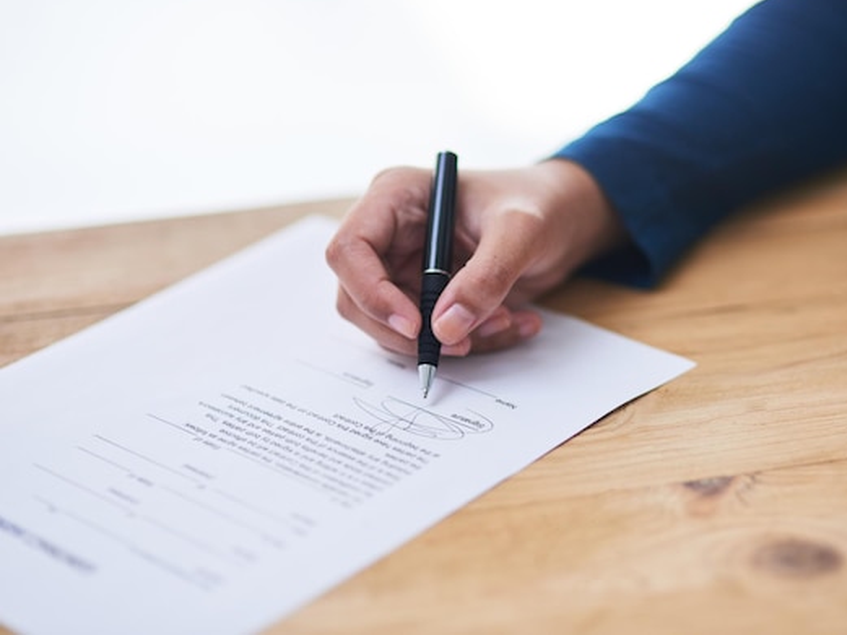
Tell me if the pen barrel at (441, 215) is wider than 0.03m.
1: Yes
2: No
2
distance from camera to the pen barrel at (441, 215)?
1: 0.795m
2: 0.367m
1
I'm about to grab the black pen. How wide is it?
0.011m
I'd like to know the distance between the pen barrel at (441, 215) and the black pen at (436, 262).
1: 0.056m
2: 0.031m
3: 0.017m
2
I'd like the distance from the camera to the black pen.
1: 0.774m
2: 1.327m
1
